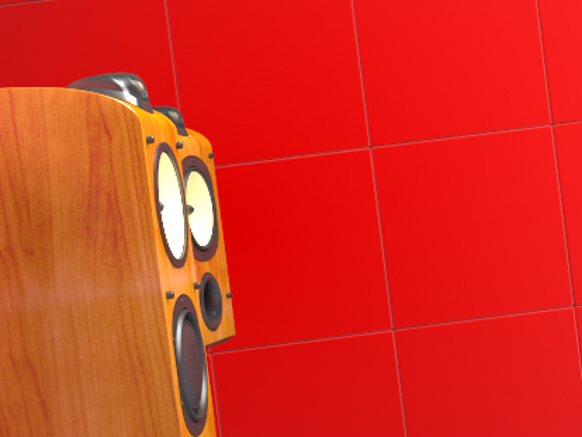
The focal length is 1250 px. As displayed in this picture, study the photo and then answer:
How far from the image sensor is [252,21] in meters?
3.37

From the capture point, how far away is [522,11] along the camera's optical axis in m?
3.41

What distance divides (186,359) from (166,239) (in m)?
0.15

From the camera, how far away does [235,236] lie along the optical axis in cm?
337

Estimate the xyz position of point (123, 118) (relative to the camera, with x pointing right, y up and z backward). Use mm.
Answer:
(-202, 120, -1503)

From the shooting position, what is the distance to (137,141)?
1.50 metres

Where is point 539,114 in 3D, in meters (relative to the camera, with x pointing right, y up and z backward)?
(0.68, 0.28, -3.41)

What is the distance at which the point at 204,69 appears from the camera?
133 inches

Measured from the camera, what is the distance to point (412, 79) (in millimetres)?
3393

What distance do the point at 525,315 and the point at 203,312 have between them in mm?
1539

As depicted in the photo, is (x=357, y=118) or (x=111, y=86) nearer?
(x=111, y=86)

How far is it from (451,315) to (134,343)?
1.99 metres

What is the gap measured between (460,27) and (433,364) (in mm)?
919

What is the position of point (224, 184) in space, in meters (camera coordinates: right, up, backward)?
(-0.18, 0.09, -3.37)

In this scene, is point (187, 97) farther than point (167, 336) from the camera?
Yes

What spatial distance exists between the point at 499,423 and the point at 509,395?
0.27ft

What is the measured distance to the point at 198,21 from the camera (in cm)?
337

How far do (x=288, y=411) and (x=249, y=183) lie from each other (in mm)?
626

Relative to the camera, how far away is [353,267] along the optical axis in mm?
3382

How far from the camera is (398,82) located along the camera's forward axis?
3.39m
